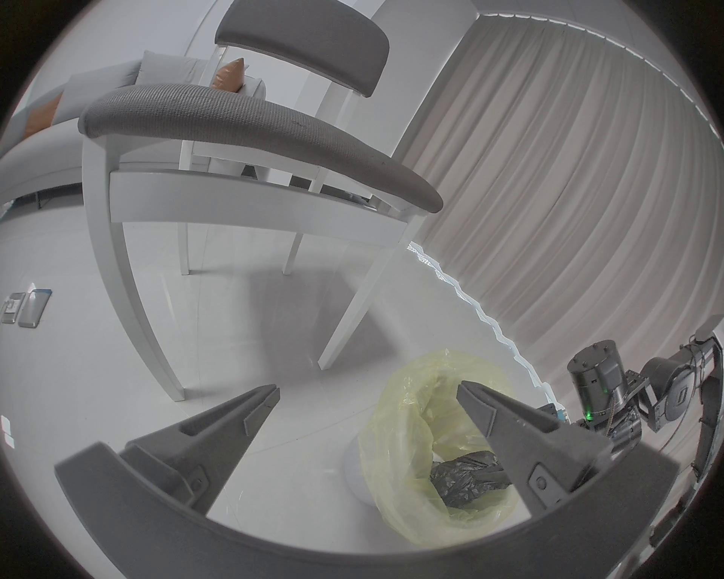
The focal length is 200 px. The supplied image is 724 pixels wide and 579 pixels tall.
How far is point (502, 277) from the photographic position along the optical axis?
115.0cm

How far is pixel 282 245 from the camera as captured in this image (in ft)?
2.60

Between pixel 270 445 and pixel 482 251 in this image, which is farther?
pixel 482 251

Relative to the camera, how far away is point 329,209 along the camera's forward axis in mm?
185

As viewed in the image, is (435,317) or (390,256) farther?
(435,317)

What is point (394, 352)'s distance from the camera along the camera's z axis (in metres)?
0.62

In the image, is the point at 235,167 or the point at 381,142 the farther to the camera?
the point at 381,142

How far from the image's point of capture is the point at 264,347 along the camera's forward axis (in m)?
0.43

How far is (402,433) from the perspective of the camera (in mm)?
167

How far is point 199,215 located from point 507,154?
174.5cm

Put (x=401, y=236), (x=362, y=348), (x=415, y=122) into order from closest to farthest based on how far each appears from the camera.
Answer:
(x=401, y=236)
(x=362, y=348)
(x=415, y=122)

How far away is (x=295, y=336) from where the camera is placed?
1.644 ft

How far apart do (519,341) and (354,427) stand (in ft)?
4.03

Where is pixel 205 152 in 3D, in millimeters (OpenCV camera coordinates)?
(-102, -90, 86)

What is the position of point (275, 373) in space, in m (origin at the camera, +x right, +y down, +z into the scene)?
(-0.201, 0.186, 0.401)

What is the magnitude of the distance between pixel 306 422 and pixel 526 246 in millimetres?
1468

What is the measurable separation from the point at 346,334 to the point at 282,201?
0.28 metres

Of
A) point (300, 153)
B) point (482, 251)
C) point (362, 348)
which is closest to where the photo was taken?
point (300, 153)

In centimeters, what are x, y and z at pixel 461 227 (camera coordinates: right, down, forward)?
(75.5, -49.7, 136.7)

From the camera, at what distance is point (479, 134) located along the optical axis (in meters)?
1.11

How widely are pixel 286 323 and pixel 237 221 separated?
1.368ft

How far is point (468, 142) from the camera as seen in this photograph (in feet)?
3.87

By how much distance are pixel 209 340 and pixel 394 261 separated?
0.44 metres
